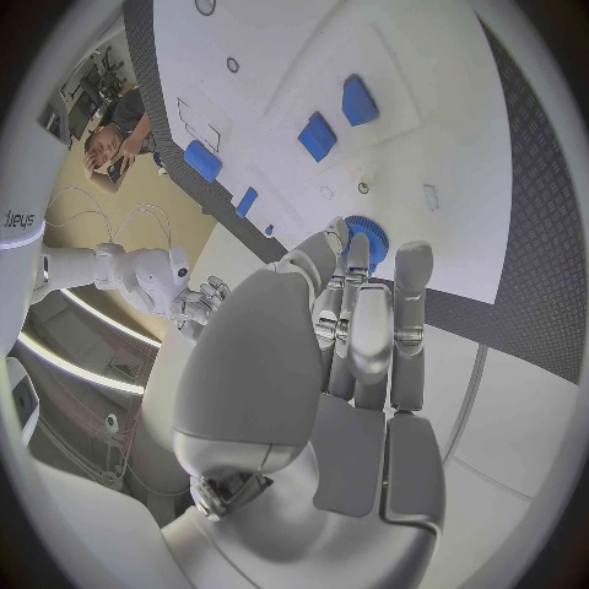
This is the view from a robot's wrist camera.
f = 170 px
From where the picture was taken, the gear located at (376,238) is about 6.0 inches away.
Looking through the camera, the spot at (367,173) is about 4.4 inches away.
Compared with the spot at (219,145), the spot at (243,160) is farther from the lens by 1.3 inches.
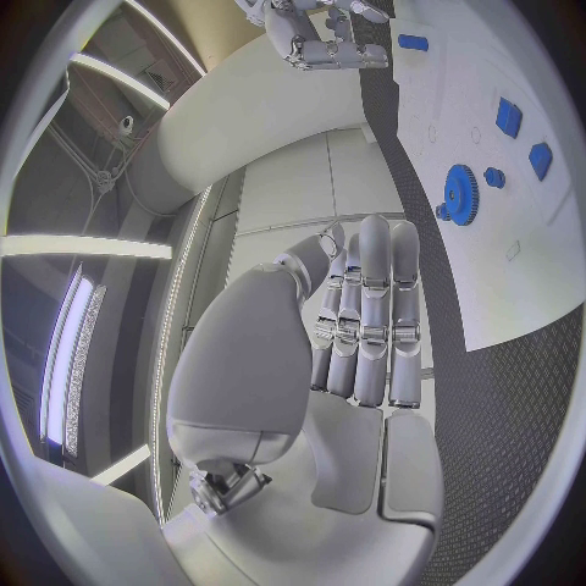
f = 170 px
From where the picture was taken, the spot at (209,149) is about 44.3 inches away.
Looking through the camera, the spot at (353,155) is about 45.6 inches away.
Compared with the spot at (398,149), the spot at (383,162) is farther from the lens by 30.1 inches.
